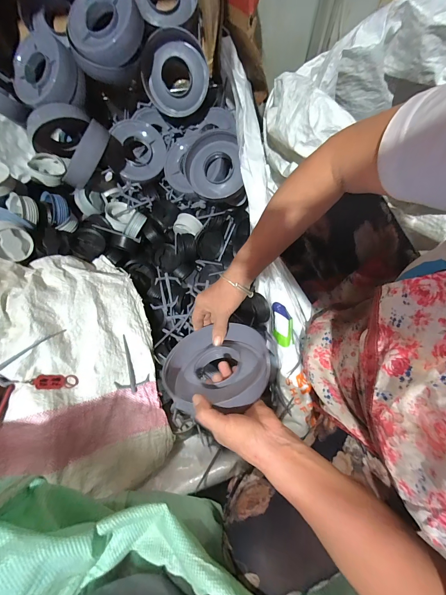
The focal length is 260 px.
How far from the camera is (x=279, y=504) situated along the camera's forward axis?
0.969 ft

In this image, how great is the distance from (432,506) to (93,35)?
2.891 feet

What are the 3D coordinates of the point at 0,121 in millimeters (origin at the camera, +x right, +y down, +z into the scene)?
(-498, -393, 588)

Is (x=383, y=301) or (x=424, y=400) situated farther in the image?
(x=383, y=301)

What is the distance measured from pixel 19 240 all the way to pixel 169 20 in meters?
0.59

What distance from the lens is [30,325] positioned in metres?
0.43

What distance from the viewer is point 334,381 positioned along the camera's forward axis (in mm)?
432

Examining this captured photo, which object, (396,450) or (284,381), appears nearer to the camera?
(396,450)

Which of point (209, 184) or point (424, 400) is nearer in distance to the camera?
point (424, 400)

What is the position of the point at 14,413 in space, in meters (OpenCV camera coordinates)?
(-0.330, 0.184, 0.406)

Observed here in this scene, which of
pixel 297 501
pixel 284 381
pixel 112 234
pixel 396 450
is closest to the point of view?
pixel 396 450

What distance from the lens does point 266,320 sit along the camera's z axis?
0.61 metres

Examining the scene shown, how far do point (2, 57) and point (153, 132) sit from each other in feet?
1.19

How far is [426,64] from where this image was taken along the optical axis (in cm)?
52.1

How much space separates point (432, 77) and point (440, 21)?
0.341 ft

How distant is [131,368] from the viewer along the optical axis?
1.649ft

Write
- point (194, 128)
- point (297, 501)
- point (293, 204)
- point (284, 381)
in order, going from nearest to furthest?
point (297, 501), point (293, 204), point (284, 381), point (194, 128)

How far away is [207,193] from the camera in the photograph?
0.63m

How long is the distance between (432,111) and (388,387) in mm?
250

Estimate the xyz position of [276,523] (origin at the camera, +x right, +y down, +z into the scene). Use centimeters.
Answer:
(6.0, 25.5, 28.3)

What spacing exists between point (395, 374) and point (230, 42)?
0.69 m

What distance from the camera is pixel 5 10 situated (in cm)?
59.9

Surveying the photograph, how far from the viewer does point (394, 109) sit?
0.831 ft
